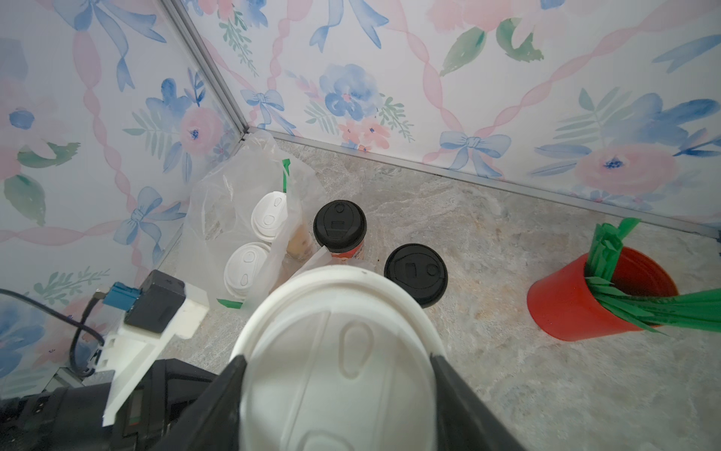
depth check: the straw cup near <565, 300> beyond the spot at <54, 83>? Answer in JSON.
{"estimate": false}
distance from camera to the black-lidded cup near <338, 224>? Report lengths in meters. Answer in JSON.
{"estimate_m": 0.413}
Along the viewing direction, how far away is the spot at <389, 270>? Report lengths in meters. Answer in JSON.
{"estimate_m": 0.369}
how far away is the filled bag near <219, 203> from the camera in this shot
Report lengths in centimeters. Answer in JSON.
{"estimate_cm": 38.7}
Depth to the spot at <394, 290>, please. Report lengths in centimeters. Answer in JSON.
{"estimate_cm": 9.6}
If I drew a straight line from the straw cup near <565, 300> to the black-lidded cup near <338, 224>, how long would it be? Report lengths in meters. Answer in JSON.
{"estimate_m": 0.362}
